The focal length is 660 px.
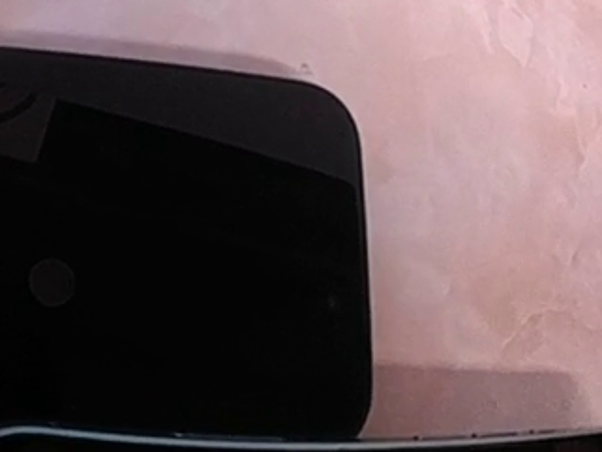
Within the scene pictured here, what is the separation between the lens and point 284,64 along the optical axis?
138 mm

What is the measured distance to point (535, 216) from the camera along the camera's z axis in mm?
163

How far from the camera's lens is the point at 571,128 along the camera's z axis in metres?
0.177

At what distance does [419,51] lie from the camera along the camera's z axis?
15.6cm

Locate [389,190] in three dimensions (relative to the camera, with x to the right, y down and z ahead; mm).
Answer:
(19, -8, 144)

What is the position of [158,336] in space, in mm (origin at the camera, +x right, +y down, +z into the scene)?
(-23, 18, 106)

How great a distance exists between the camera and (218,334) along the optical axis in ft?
0.361

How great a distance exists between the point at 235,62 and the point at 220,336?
57 mm

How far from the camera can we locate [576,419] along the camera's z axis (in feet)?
0.521

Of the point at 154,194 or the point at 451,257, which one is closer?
the point at 154,194

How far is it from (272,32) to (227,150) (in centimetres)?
3.6

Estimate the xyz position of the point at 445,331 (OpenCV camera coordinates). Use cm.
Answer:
(3.2, 2.3, 14.4)

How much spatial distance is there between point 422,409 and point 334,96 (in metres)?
0.068

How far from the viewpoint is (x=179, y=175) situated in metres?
0.112

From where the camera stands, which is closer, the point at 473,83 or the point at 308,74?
the point at 308,74

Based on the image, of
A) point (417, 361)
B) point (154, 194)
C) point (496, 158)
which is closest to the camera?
point (154, 194)

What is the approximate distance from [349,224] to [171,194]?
0.113ft

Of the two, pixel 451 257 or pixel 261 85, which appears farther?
pixel 451 257

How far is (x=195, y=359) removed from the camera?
0.108 metres

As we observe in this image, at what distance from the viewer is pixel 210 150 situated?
11.6cm

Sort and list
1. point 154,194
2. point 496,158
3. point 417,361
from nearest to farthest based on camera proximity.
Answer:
1. point 154,194
2. point 417,361
3. point 496,158

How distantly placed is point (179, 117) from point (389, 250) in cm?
5.4

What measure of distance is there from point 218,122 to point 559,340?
0.104 meters
